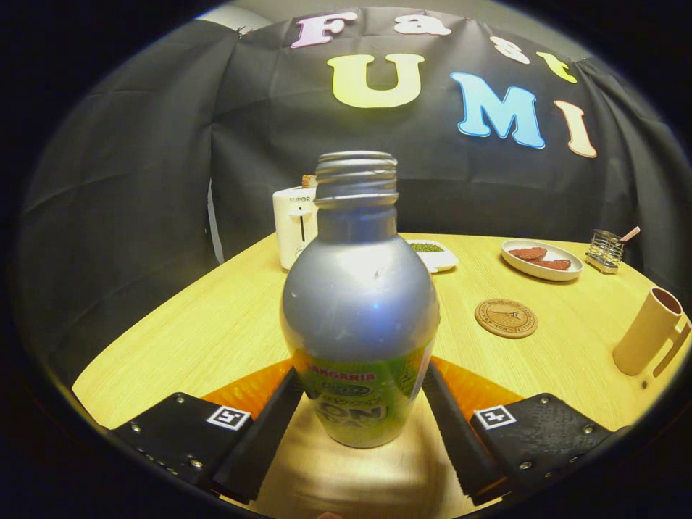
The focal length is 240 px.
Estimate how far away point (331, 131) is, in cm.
59.4
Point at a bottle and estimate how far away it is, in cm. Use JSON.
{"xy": [359, 302], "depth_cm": 7.5}
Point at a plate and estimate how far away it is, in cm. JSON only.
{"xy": [533, 270], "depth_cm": 35.0}
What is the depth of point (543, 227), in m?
0.636
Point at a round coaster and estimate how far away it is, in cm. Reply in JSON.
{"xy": [504, 317], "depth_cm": 26.7}
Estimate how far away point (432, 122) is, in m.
0.550
